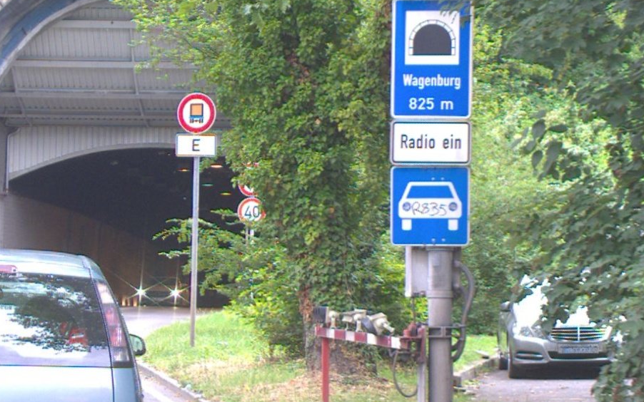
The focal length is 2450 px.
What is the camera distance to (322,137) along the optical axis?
81.9ft

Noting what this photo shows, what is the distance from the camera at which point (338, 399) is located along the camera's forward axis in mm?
23837

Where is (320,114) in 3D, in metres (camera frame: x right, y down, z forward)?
(-0.02, -0.89, 25.20)

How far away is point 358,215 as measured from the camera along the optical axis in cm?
2513

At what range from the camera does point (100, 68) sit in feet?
254

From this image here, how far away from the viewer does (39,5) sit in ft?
242

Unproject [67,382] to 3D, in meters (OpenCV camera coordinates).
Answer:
(-1.17, 0.83, 11.19)

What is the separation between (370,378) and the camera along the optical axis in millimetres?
24884

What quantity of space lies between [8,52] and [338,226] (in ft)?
166

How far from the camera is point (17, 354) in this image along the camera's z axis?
11369 millimetres

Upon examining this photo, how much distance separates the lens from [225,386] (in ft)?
88.0

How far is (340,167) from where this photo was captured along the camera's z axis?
2485 cm

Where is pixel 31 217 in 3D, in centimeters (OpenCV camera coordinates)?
(-868, 47, 7275)
